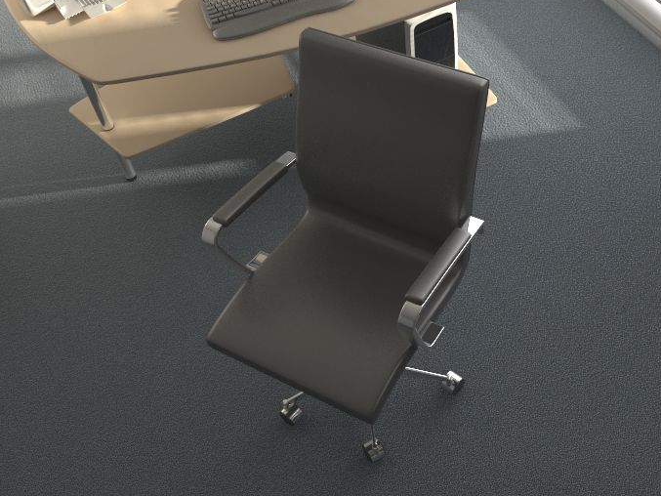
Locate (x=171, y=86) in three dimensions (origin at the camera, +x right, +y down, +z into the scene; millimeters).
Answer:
(-591, -600, 3196)

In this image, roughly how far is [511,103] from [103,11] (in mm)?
1549

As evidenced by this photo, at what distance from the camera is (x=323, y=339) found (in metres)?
2.15

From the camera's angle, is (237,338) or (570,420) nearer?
(237,338)

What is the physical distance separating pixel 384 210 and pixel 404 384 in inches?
26.1

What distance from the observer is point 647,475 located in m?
2.40

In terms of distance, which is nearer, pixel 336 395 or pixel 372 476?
pixel 336 395

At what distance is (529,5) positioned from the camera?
366 cm

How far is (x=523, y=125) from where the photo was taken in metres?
3.24

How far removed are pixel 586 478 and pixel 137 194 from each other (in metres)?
1.87

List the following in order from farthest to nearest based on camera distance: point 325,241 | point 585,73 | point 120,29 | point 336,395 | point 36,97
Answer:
point 36,97 → point 585,73 → point 120,29 → point 325,241 → point 336,395

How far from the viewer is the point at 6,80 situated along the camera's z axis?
378 centimetres

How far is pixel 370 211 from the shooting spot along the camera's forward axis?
2.30 meters

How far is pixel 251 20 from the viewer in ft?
8.60

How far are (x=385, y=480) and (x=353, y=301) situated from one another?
59 cm

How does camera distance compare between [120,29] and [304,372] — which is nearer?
[304,372]

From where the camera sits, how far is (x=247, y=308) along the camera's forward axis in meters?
2.23

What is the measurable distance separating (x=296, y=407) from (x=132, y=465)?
52cm

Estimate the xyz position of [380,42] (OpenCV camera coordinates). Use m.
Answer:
(0.18, -0.75, 3.14)

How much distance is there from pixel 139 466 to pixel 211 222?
909 mm

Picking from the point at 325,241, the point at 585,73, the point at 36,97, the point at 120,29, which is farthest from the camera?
the point at 36,97

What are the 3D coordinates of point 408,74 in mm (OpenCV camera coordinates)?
(180, -399, 1979)

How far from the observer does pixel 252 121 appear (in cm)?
343
